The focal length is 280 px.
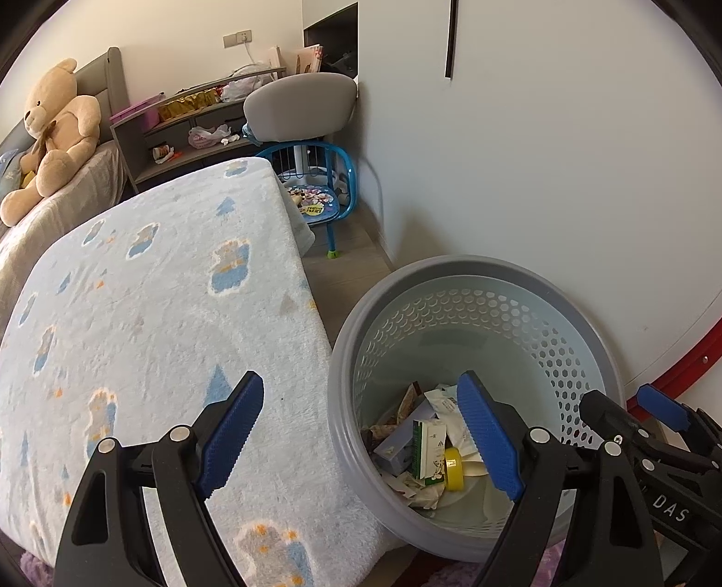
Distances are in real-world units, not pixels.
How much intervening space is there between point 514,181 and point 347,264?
65.7 centimetres

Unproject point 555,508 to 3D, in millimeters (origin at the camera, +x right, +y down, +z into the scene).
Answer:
(46, 50, 40)

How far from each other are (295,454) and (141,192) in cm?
137.7

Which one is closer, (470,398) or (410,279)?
(470,398)

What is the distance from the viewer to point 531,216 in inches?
13.30

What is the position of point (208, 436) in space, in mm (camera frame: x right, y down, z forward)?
(-44, 40, 65)

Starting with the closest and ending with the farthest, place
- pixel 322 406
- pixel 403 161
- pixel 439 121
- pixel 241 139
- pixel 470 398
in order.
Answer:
1. pixel 470 398
2. pixel 322 406
3. pixel 439 121
4. pixel 403 161
5. pixel 241 139

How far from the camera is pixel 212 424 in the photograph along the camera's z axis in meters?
0.070

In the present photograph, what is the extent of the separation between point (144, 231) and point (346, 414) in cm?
43.4

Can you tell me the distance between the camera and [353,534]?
131mm

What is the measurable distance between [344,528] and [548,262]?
15.02 inches

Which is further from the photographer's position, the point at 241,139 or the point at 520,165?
the point at 241,139

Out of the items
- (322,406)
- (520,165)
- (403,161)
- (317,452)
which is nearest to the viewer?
(317,452)

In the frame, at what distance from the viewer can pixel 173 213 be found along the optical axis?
1.262 ft

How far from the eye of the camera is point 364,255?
97.3cm

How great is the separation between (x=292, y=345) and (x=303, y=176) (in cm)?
97.0

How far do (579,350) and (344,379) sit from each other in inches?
9.38

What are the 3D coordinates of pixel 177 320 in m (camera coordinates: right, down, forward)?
(-0.186, 0.025, 0.243)

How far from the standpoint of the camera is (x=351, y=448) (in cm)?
14.5

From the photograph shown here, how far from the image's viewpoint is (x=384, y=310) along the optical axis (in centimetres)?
23.8

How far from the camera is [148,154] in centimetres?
102.9

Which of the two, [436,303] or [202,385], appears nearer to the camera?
[202,385]

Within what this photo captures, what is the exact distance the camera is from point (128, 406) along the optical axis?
17.7cm
